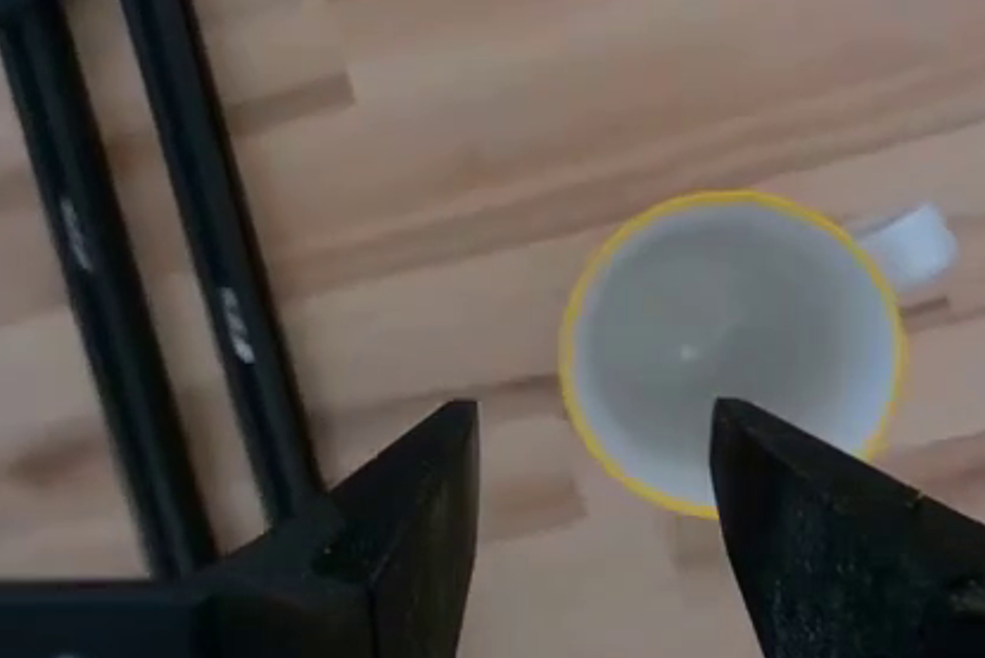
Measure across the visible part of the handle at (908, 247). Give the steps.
Real size ≈ 2.0 cm
Edges: (896, 214), (922, 285)
Apparent size = √((922 - 896)² + (285 - 214)²) = 76 px
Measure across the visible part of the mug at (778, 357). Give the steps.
Real size ≈ 8.5 cm
Edges: (561, 340), (899, 367)
Apparent size = √((899 - 561)² + (367 - 340)²) = 339 px
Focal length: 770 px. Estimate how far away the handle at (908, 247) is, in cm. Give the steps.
Distance from the camera = focal length · real size / apparent size = 770 · 2.0 / 76 = 20.3 cm
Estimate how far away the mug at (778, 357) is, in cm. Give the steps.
Distance from the camera = focal length · real size / apparent size = 770 · 8.5 / 339 = 19.3 cm
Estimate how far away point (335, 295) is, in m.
0.313
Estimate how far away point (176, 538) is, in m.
0.308
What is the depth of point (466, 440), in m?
0.093
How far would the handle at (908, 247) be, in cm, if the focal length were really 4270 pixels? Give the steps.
Distance from the camera = focal length · real size / apparent size = 4270 · 2.0 / 76 = 112.4 cm
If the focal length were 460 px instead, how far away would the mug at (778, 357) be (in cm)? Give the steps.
Distance from the camera = focal length · real size / apparent size = 460 · 8.5 / 339 = 11.5 cm
